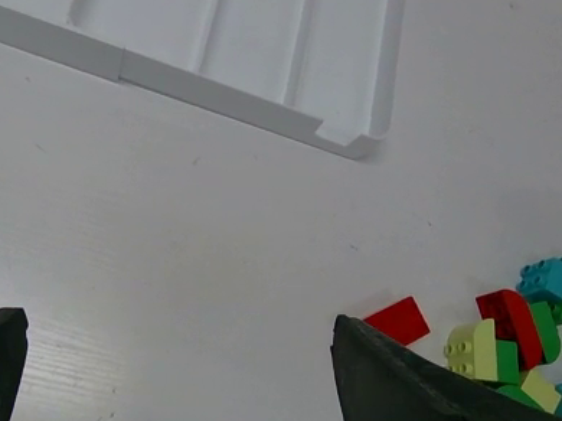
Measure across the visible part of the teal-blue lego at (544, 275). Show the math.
Physical size ≈ 3.3 cm
Edge pixels: (543, 300), (546, 259)
Size in the image = √((546 - 543)² + (300 - 259)²) = 41 px
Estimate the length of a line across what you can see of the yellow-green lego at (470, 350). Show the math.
Physical size ≈ 3.6 cm
Edge pixels: (444, 350), (494, 350)
Size in the image = 494 - 444 = 50 px
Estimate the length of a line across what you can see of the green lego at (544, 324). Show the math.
Physical size ≈ 4.6 cm
Edge pixels: (540, 302), (553, 361)
Size in the image = √((553 - 540)² + (361 - 302)²) = 60 px
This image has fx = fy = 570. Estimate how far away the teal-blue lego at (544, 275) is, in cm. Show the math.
Distance = focal length · physical size / size in the image = 570 · 3.3 / 41 = 45.9 cm
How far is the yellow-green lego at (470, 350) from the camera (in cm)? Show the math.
Distance = focal length · physical size / size in the image = 570 · 3.6 / 50 = 41.0 cm
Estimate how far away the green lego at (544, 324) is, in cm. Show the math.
Distance = focal length · physical size / size in the image = 570 · 4.6 / 60 = 43.7 cm
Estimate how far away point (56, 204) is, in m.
0.402
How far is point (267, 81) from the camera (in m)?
0.468
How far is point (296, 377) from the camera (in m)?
0.410
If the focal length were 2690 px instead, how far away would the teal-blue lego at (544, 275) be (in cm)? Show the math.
Distance = focal length · physical size / size in the image = 2690 · 3.3 / 41 = 216.5 cm
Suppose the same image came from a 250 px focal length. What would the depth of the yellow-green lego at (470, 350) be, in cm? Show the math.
Distance = focal length · physical size / size in the image = 250 · 3.6 / 50 = 18.0 cm
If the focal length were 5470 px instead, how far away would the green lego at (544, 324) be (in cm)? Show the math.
Distance = focal length · physical size / size in the image = 5470 · 4.6 / 60 = 419.4 cm
